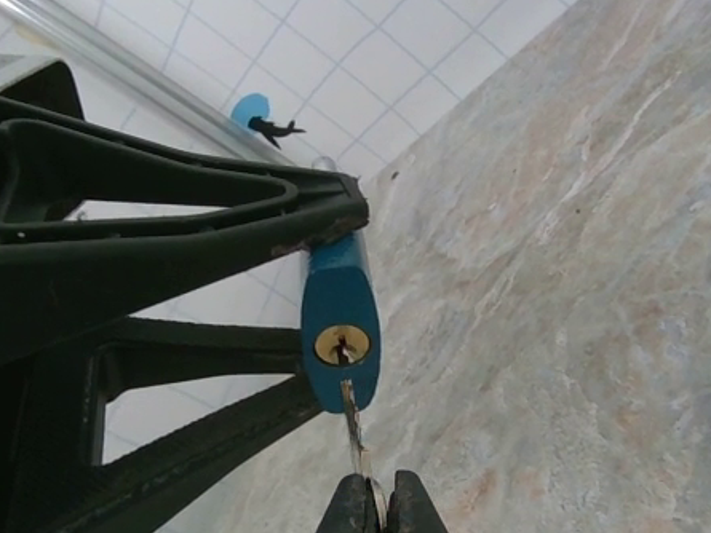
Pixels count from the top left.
How far off is the surface at <242, 139> from whoever took this picture? No need to be exact.
About 834 mm.
In this picture, how far from the camera is the surface at <337, 292>? No need to be exact.
It's 112 mm away.
How far away does the surface at <401, 530> sit from the point where this was shot? No need to be exact.
73 mm, roughly.
Work out which of the surface at <552, 208> and the surface at <583, 308> is closer to the camera.
The surface at <583, 308> is closer to the camera.
From this vantage point, how far off is the surface at <58, 490>? No need to be exact.
Looks like 116 mm.
Estimate the distance from the camera to the surface at <620, 225>. No need to be exact.
I'd say 313 mm.
Estimate the distance that separates the surface at <242, 139> and the surface at <552, 208>. No need to be exact.
Best guess: 545 mm.
